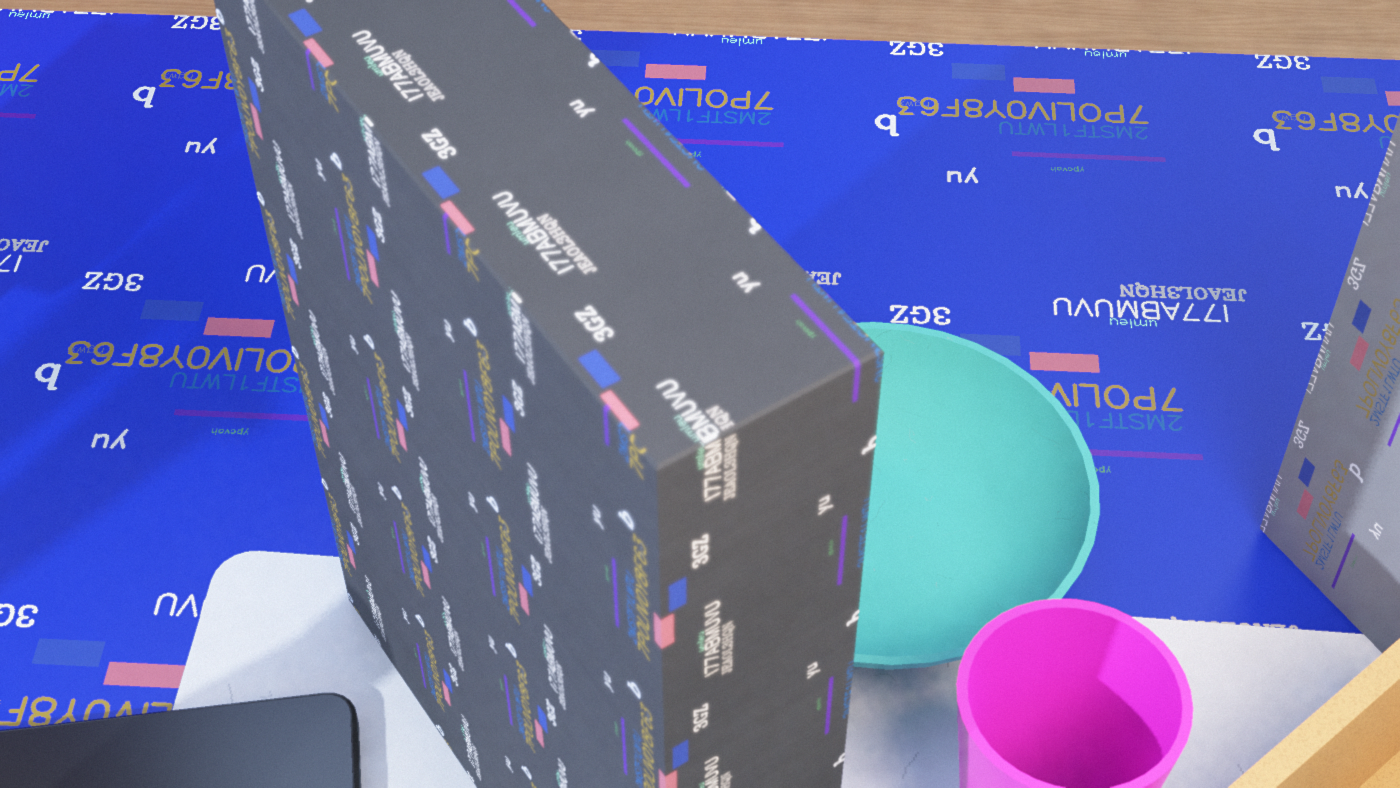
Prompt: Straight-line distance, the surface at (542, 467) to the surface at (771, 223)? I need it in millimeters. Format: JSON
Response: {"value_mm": 395}

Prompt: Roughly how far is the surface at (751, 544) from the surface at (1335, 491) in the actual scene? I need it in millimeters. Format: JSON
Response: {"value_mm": 323}

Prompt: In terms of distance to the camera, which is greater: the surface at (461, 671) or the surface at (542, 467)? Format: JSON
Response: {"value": "surface at (461, 671)"}

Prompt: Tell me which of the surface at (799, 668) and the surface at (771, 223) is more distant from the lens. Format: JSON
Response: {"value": "surface at (771, 223)"}

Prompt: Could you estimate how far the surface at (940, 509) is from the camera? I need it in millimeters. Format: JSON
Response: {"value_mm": 734}

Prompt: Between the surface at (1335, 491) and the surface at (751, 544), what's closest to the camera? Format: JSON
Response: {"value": "surface at (751, 544)"}

